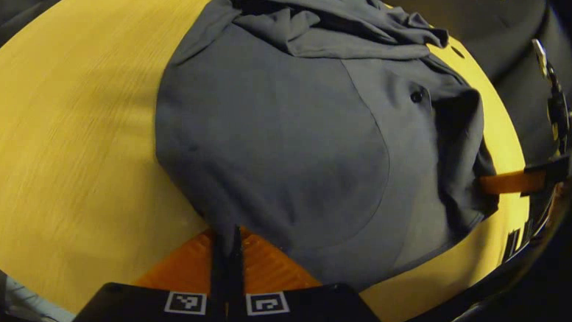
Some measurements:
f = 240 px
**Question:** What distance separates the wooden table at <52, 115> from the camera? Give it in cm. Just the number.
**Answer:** 12.2

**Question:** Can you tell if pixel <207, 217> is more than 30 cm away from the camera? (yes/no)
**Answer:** no

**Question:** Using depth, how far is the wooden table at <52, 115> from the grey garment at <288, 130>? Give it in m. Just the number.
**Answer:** 0.206

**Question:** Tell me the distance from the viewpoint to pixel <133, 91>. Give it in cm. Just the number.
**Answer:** 15.9

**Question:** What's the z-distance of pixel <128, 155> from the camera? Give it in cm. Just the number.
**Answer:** 13.7

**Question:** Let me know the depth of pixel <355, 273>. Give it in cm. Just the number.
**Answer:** 14.5

